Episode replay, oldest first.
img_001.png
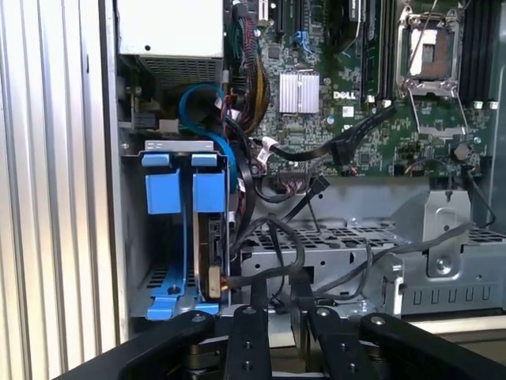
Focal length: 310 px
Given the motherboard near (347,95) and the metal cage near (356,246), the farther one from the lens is the motherboard.
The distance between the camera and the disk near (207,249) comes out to 21.9 centimetres.
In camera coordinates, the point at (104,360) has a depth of 8.6 centimetres.
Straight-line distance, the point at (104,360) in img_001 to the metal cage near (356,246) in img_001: 25.0 centimetres.
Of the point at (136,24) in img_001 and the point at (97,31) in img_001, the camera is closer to the point at (136,24) in img_001.
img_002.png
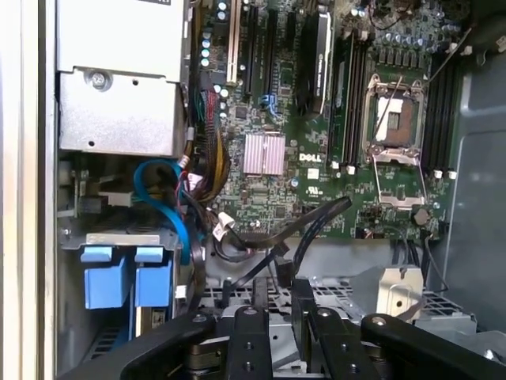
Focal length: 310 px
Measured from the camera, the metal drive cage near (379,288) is 29.9 centimetres away.
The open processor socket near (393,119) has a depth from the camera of 36.6 centimetres.
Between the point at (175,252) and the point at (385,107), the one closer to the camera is the point at (175,252).
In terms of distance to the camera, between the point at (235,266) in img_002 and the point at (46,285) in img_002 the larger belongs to the point at (235,266) in img_002.
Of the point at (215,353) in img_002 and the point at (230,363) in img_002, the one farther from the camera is the point at (215,353) in img_002.
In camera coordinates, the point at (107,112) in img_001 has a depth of 18.4 centimetres.
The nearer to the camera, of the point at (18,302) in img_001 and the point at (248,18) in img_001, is the point at (248,18) in img_001.
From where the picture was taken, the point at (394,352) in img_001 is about 10.2 centimetres away.
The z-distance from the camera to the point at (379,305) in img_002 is 30.0 centimetres.
